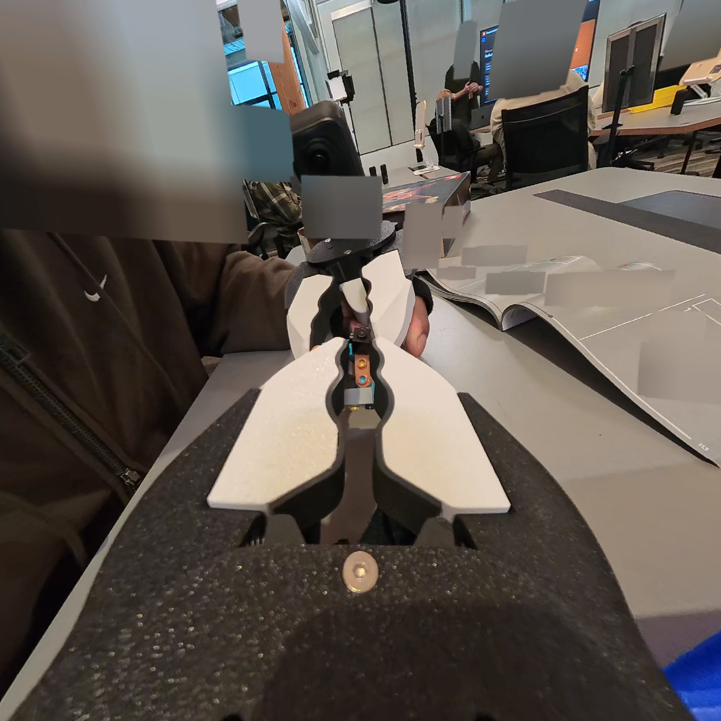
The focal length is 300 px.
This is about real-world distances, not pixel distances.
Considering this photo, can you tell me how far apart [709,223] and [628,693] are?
550 mm

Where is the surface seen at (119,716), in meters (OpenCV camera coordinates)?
(-0.029, 0.043, 0.036)

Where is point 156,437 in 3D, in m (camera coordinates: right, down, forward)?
(-0.191, 0.072, 0.283)

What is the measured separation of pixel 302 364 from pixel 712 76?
3.15 m

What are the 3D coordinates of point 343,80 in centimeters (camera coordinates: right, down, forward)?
(-22.9, -375.7, 405.4)

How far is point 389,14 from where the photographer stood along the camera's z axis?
459.7 cm

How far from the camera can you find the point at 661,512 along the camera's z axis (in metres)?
0.15

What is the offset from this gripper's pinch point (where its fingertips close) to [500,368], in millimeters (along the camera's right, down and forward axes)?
(118, 15, 111)

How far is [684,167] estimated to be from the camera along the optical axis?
2858 millimetres

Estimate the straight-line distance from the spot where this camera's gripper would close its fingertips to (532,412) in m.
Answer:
0.15

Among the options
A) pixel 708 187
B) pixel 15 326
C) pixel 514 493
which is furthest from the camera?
pixel 708 187

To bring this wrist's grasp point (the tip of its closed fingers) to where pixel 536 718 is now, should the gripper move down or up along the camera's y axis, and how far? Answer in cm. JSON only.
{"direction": "down", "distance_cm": 5.2}

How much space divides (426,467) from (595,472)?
15.9 cm

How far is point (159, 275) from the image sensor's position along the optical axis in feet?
1.03

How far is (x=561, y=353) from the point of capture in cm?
25.3

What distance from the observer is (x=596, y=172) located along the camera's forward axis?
0.66m

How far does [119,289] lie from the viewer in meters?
0.28

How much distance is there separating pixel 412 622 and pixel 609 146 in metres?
2.42

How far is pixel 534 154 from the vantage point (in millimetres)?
1789

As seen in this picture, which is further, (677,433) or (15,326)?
(15,326)

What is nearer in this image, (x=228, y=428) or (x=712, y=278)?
(x=228, y=428)

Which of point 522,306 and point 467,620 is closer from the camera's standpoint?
point 467,620

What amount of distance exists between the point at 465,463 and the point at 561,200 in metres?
0.69

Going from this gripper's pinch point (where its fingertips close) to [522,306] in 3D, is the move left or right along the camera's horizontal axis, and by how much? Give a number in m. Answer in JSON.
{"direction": "right", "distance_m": 0.137}

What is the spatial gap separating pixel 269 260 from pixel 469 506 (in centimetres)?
37.2

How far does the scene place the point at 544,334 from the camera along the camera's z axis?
0.28m

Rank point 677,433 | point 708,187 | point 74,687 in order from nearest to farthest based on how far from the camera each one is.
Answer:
point 74,687 < point 677,433 < point 708,187
